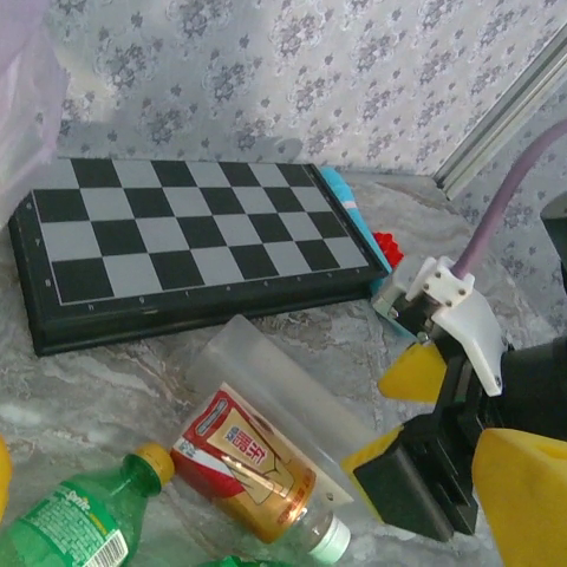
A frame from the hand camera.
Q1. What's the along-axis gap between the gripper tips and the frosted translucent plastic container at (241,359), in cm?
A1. Approx. 21.7 centimetres.

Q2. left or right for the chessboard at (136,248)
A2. Left, judging by the image.

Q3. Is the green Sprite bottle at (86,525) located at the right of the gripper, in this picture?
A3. No

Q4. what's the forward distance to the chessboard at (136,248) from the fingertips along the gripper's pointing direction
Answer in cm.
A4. I'd say 29.8 centimetres.

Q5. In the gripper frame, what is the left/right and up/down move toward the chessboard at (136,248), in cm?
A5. Move the gripper 8.6 centimetres left and 7.1 centimetres down.

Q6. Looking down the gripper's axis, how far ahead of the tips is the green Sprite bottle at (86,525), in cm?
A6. Around 9.4 centimetres forward.

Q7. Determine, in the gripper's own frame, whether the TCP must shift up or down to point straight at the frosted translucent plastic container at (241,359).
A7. Move the gripper down.

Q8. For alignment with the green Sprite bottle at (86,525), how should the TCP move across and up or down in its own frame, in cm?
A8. You'd move 7.9 centimetres left and 14.7 centimetres down.

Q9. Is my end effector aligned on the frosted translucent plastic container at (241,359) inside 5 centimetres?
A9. No

